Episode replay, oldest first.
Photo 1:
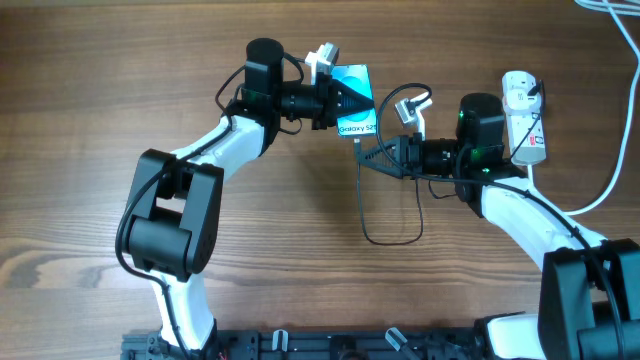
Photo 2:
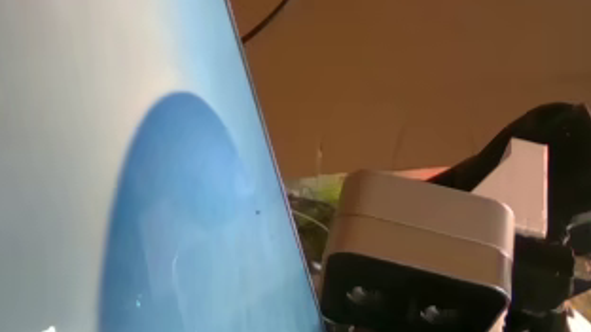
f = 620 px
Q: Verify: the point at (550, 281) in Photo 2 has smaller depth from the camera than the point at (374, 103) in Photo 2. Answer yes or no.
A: yes
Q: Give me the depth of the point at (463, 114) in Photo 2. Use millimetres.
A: 795
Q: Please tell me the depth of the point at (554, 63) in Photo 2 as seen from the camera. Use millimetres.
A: 749
